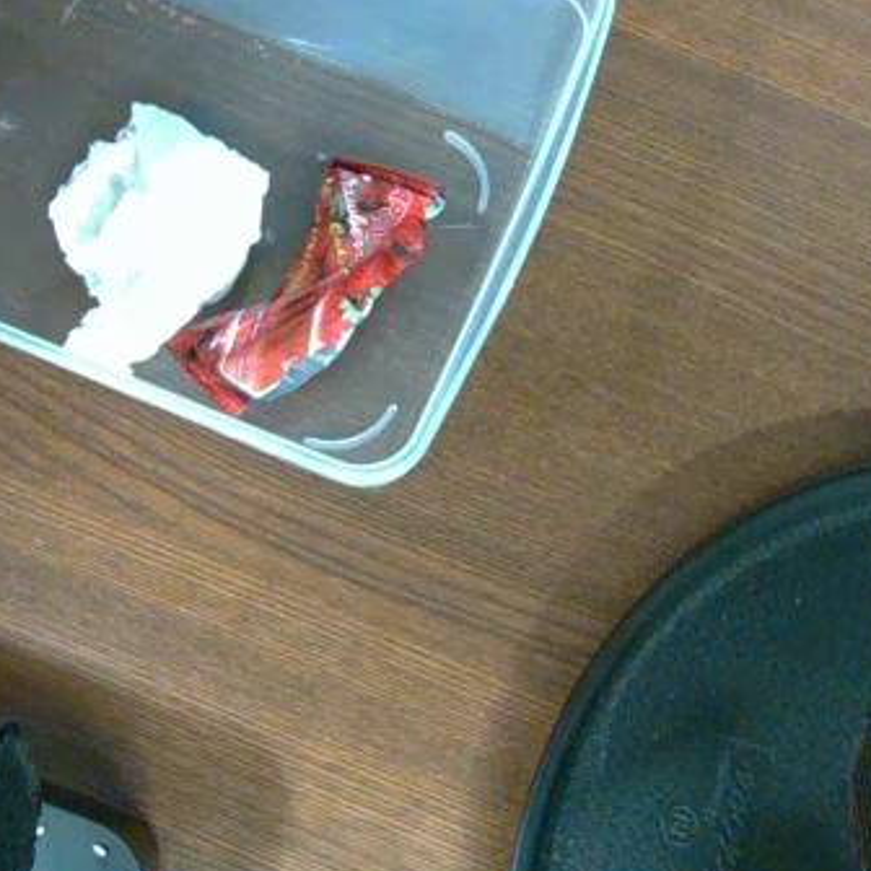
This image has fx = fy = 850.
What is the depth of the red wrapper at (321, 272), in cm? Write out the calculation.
Real size ≈ 11.1 cm
Edges: (211, 395), (409, 176)
Size in pixels = sqrt((409 - 211)^2 + (395 - 176)^2) = 295 px
Distance = focal length * real size / size in pixels = 850 * 11.1 / 295 = 32.0 cm
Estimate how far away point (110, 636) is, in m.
0.312
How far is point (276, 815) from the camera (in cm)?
30.4
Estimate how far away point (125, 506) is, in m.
0.320
